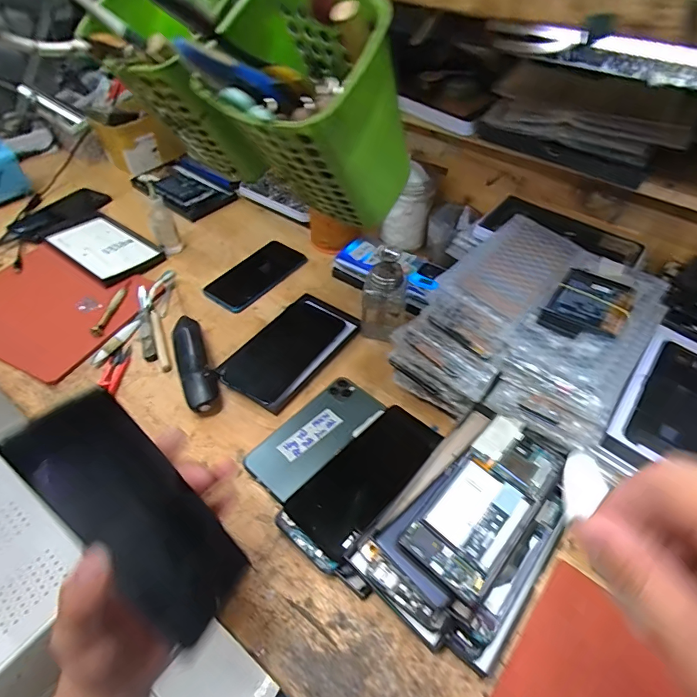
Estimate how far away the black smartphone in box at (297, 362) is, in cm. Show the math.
Edge pixels: (333, 306), (243, 396)
Actual size parallel to the image plane: about 16.3 cm
Apparent size = sqrt((333 - 243)^2 + (396 - 306)^2) = 127 px
Focal length: about 440 px
Distance = focal length * actual size / apparent size = 440 * 16.3 / 127 = 56.5 cm
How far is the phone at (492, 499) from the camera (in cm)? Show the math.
Edge pixels: (540, 436), (437, 578)
Actual size parallel to the image plane: about 15.0 cm
Apparent size = sqrt((540 - 437)^2 + (578 - 436)^2) = 175 px
Distance = focal length * actual size / apparent size = 440 * 15.0 / 175 = 37.7 cm
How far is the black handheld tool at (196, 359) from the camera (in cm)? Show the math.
Edge pixels: (182, 316), (208, 414)
Actual size parallel to the image plane: about 12.3 cm
Apparent size = sqrt((208 - 182)^2 + (414 - 316)^2) = 101 px
Distance = focal length * actual size / apparent size = 440 * 12.3 / 101 = 53.6 cm
